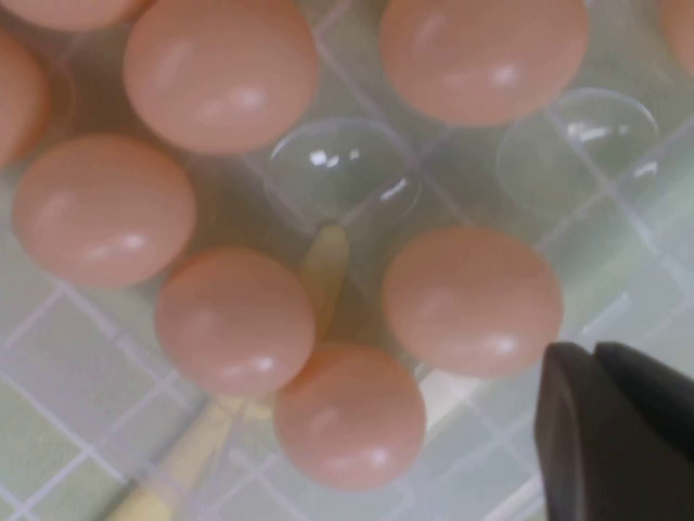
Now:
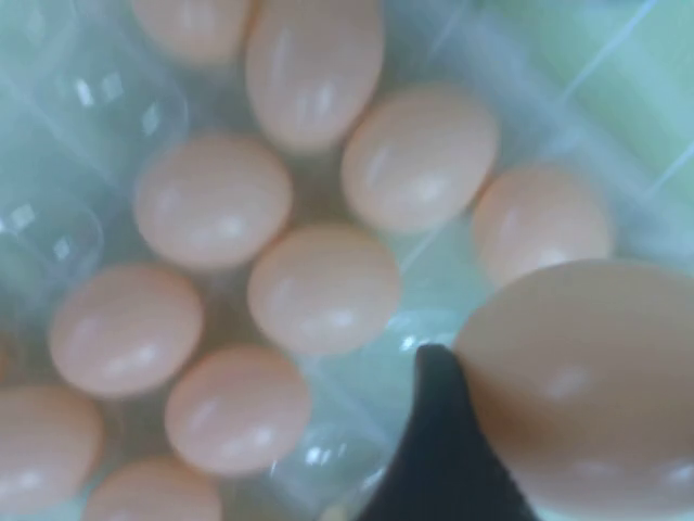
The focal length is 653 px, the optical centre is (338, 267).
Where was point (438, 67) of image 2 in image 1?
out of view
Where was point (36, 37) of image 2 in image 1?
out of view
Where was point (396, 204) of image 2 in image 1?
out of view
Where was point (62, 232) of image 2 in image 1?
out of view
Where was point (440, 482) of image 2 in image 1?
on the gripper
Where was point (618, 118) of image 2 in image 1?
out of view
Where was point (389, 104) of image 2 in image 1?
out of view
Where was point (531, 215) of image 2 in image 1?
out of view
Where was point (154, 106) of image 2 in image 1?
out of view
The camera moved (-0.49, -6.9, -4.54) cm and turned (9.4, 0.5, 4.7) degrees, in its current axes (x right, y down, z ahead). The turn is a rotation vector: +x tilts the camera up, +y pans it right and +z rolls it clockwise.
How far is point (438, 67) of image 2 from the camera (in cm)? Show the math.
Match in image 1: out of view, so can't triangulate
Estimated depth ≈ 22.9 cm
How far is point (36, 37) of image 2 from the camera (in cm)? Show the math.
Match in image 1: out of view, so can't triangulate
Estimated depth ≈ 24.1 cm
